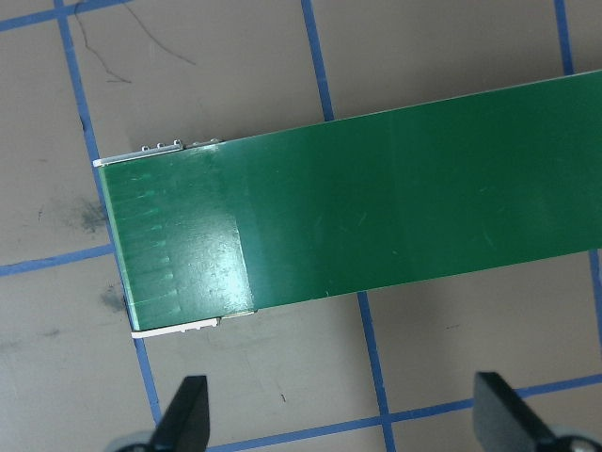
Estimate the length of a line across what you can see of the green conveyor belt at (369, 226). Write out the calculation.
True size ≈ 14.8 cm
Endpoints: (349, 119), (381, 286)
Size in the image = √((381 − 349)² + (286 − 119)²) = 170 px
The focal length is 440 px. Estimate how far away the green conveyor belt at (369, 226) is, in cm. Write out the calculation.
Distance from the camera = focal length × true size ÷ size in the image = 440 × 14.8 ÷ 170 = 38.3 cm
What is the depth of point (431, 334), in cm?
45.8
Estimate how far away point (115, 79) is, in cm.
43.8
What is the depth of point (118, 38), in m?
0.43
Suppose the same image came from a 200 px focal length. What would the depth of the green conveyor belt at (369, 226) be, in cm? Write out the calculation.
Distance from the camera = focal length × true size ÷ size in the image = 200 × 14.8 ÷ 170 = 17.4 cm
